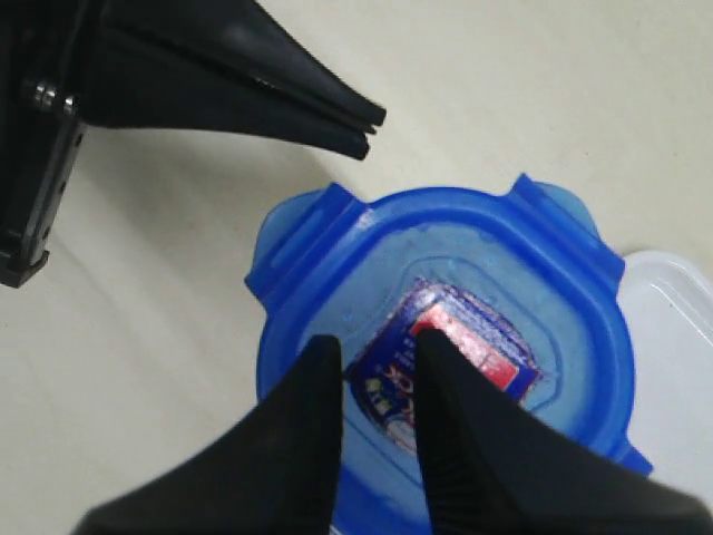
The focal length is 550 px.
Q: The surface at (373, 436) — depth, in m? Tell me briefly.
A: 0.127 m, roughly.
Q: whether the red-and-blue sticker at pixel (479, 351) is farther from the viewer than the surface at (489, 25)
Reply YES or NO.
A: NO.
Q: Between the surface at (601, 213) and the blue lid at pixel (557, 301), which is at greater depth? Tell me briefly.
A: the surface at (601, 213)
Q: Tell me the distance from the camera to the surface at (244, 26). Use m. Tell me briefly.
A: Somewhere near 0.129 m.
Q: What's the depth to the surface at (157, 376), in m? Tell me briefly.
A: Estimated at 0.294 m.
Q: Tell me which of the surface at (516, 379) and the surface at (492, 177) sits nearer to the lens. Tell me briefly.
A: Pretty sure it's the surface at (516, 379).
